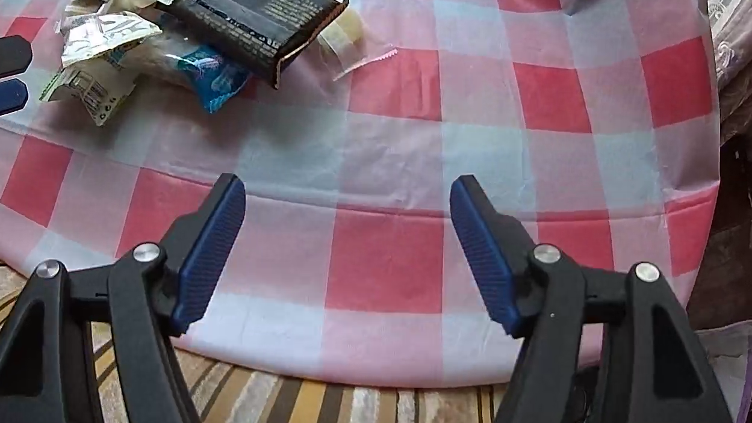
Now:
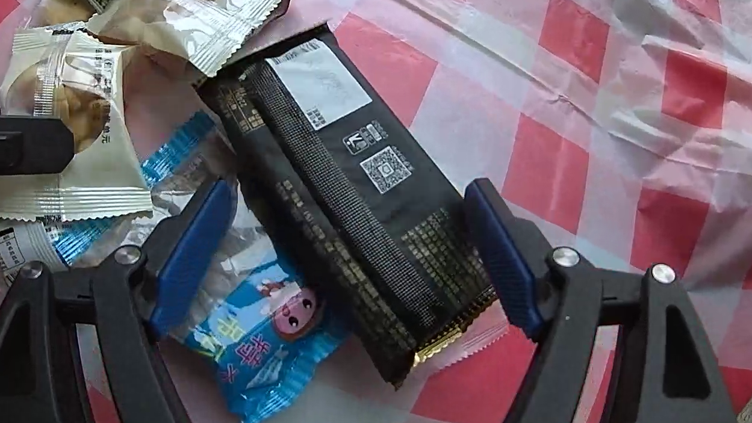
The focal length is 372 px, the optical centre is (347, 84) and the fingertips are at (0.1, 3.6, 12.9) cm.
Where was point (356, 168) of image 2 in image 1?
out of view
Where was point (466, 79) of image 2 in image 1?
out of view
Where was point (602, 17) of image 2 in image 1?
out of view
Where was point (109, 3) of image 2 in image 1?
out of view
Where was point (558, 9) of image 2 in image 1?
out of view
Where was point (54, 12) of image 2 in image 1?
[78, 11]
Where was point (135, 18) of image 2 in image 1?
out of view
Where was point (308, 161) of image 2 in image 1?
[210, 1]
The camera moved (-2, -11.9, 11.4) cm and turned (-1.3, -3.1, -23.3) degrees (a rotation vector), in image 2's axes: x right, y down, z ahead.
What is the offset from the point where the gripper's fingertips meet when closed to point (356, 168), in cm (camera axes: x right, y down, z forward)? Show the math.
In image 1: out of view, so can't triangulate
Estimated depth ≈ 11.4 cm
Right of the camera = (x − centre x) × depth ÷ focal length = (356 − 347) × 11.4 ÷ 372 = 0.3 cm
Down from the camera = (y − centre y) × depth ÷ focal length = (168 − 84) × 11.4 ÷ 372 = 2.6 cm
From the fingertips = (right, down, depth) − fingertips = (0.3, 2.6, 11.4) − (0.1, 3.6, 12.9) = (0.2, -1.0, -1.5) cm
Is that point where the fingertips would close? maybe
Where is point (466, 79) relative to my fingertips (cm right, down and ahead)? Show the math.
In image 1: out of view, so can't triangulate
Estimated depth ≈ 19.7 cm
Right of the camera ≈ 6.5 cm
Down from the camera ≈ -0.2 cm
From the fingertips = (right, down, depth) − fingertips = (6.5, -0.2, 19.7) − (0.1, 3.6, 12.9) = (6.4, -3.8, 6.8) cm
Is that point where the fingertips would close? no
